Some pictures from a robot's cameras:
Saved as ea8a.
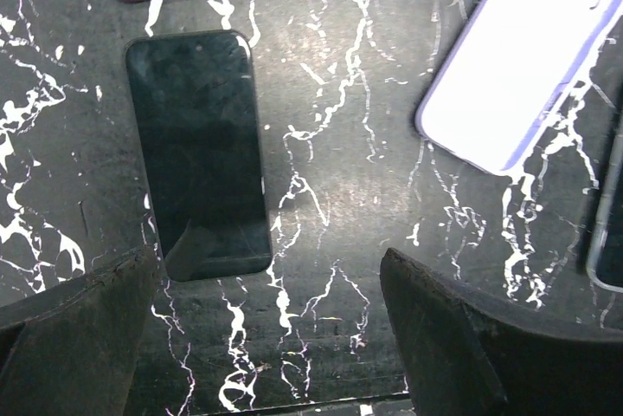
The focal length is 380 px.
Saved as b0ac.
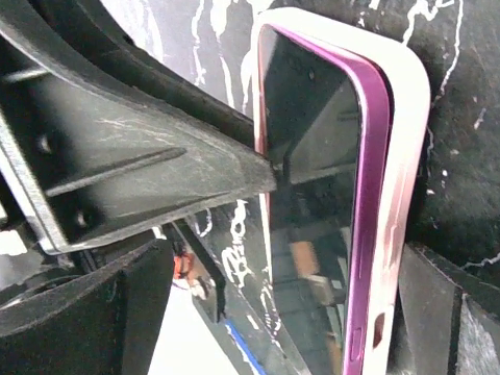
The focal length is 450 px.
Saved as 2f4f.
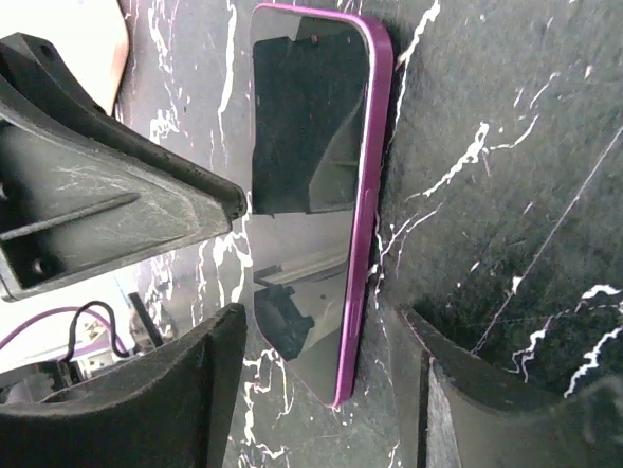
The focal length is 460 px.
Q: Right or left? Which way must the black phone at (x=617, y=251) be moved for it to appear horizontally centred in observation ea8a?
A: Left
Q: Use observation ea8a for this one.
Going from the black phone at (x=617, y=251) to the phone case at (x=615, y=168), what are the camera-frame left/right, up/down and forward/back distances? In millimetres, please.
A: Left by 9 millimeters, then up by 58 millimeters, then back by 8 millimeters
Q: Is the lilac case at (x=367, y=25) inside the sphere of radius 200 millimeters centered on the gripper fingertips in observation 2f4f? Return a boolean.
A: True
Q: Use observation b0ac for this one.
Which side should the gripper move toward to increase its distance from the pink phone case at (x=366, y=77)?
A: Left
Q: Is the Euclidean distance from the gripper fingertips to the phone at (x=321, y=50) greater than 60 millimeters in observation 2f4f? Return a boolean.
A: True
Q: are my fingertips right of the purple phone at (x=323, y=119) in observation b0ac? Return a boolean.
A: False
